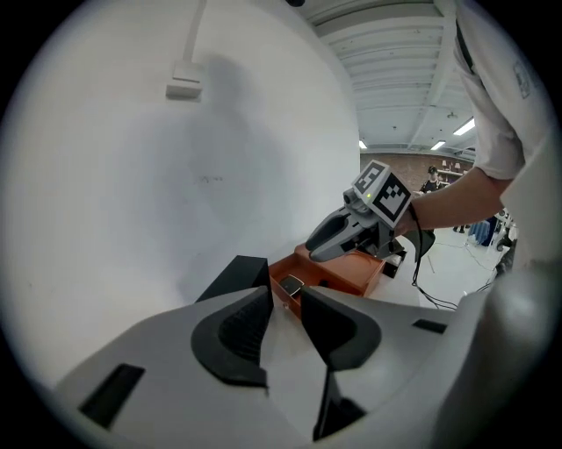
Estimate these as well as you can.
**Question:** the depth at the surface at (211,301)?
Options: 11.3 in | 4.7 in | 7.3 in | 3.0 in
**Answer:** 3.0 in

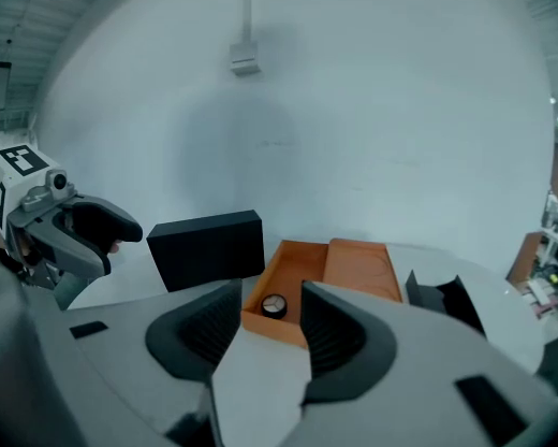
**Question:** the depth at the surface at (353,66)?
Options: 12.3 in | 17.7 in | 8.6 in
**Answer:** 12.3 in

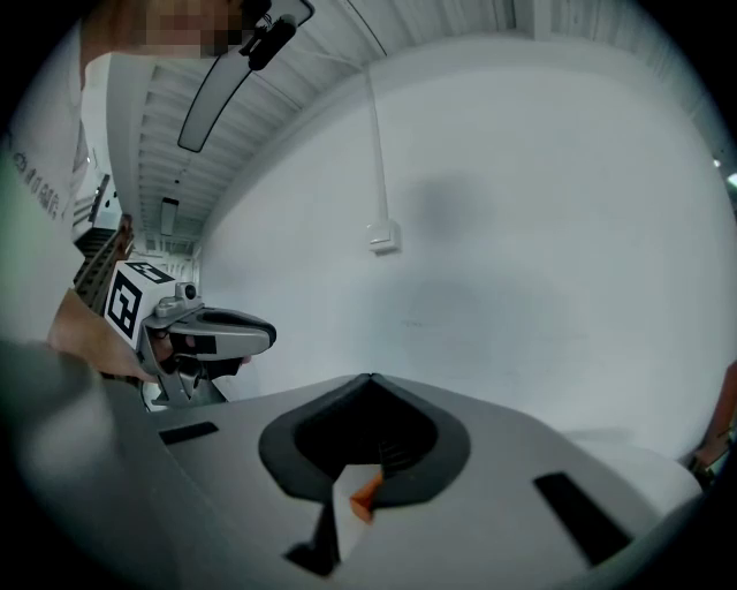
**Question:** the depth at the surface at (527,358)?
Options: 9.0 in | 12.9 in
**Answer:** 12.9 in

